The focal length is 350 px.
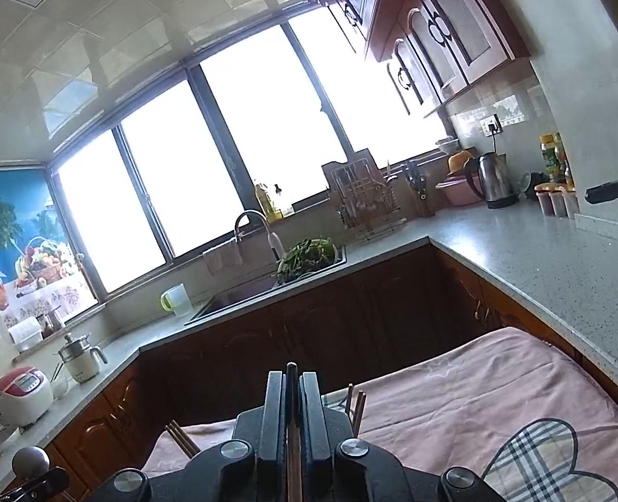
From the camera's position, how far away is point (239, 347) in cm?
144.7

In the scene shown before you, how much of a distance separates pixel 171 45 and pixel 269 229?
1.297m

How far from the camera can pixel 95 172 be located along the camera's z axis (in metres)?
2.118

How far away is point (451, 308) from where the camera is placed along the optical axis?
49.92 inches

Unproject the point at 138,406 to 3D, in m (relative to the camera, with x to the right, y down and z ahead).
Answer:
(-0.774, 0.690, 1.309)

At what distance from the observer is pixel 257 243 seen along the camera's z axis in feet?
6.222

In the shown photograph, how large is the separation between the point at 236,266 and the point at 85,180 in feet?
4.573

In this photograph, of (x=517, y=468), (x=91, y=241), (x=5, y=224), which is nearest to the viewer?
(x=517, y=468)

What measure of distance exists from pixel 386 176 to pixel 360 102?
1.998 ft

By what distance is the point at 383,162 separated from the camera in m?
1.975

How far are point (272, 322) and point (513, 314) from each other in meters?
0.984

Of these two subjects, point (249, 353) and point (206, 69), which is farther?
point (206, 69)

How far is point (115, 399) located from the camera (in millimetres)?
1194

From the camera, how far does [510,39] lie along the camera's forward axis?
0.618m

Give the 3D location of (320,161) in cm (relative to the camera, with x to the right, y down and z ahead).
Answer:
(7.0, -53.8, 201.7)

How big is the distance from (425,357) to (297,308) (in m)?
0.595

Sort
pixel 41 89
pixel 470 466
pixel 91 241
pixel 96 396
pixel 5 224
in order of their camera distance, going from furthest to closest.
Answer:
pixel 91 241
pixel 5 224
pixel 41 89
pixel 96 396
pixel 470 466

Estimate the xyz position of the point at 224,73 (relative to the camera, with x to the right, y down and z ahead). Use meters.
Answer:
(-0.521, -1.165, 1.976)

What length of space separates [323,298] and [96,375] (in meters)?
1.076

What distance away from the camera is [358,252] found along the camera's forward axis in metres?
1.510

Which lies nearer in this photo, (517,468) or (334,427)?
(334,427)

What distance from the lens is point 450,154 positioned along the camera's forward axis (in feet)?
5.702

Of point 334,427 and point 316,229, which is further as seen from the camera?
point 316,229
